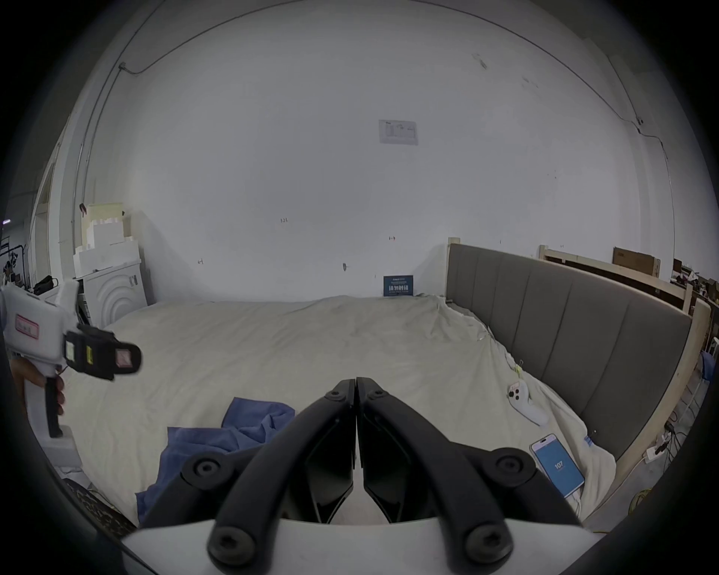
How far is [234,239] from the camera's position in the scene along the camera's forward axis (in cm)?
114.2

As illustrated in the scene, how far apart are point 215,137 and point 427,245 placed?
155.2 cm

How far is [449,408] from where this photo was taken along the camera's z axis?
0.398 m

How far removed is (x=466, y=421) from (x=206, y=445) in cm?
54.5

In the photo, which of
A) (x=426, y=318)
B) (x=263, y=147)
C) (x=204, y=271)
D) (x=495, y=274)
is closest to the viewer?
(x=495, y=274)

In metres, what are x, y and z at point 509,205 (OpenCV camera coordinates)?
(0.987, -0.546, 1.114)

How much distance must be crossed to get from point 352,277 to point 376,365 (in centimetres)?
70.8

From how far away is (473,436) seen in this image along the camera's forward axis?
31.8cm

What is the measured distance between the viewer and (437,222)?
1.150m

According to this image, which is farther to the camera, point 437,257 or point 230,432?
point 437,257

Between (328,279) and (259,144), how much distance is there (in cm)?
94.1

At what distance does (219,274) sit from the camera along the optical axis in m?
1.193

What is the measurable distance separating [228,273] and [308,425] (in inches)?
55.18

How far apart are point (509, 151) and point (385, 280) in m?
1.259

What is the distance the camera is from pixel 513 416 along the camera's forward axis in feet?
1.094

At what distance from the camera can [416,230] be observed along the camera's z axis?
116.2cm

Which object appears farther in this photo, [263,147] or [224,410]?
[263,147]

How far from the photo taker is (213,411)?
373mm

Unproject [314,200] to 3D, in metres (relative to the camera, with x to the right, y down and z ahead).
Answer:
(-0.251, -0.491, 1.105)

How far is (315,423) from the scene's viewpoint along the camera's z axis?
6.5cm

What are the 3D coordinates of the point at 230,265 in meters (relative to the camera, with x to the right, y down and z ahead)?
(-0.820, -0.143, 1.181)

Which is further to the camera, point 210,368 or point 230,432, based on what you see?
point 210,368

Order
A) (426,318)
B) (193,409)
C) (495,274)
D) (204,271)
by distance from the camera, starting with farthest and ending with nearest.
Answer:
(204,271), (426,318), (495,274), (193,409)
